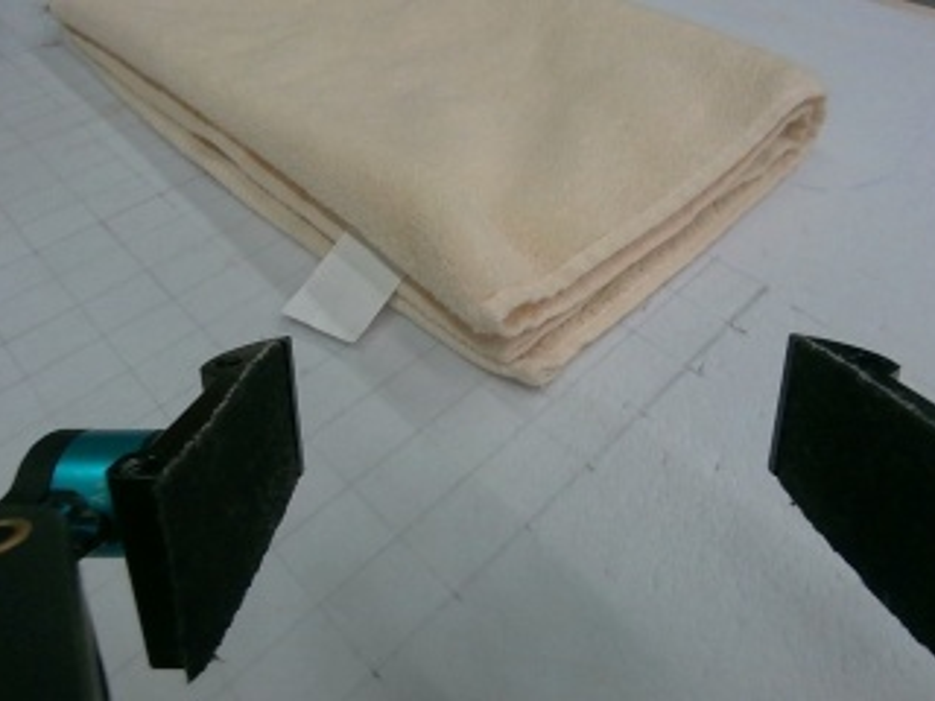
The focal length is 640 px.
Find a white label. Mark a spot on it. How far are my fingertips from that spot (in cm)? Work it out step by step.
Where the fingertips would meet: at (519, 387), depth ≈ 11.2 cm
White label: at (337, 308), depth ≈ 20.0 cm
Ahead = object depth − fingertip depth = 20.0 − 11.2 = 8.8 cm
Right of the fingertips ≈ -5.0 cm
Down from the fingertips ≈ -2.0 cm
Total distance = √(ahead² + right² + down²) = √(8.8² + (-5.0)² + (-2.0)²) = 10.3 cm
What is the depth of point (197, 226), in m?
0.23
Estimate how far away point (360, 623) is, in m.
0.14
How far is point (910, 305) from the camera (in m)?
0.20
